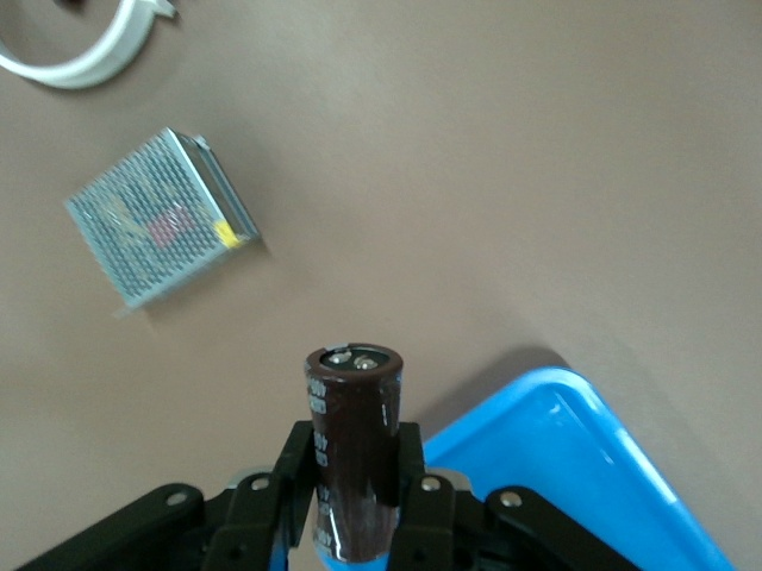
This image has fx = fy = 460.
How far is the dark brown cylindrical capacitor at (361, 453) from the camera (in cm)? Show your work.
Real size ≈ 2.6 cm
Edge pixels: (314, 453), (399, 453)
Apparent size = 399 − 314 = 85 px
Distance = focal length × real size ÷ apparent size = 460 × 2.6 ÷ 85 = 14.1 cm
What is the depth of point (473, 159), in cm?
36.2
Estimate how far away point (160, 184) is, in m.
0.353
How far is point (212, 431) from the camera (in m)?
0.414
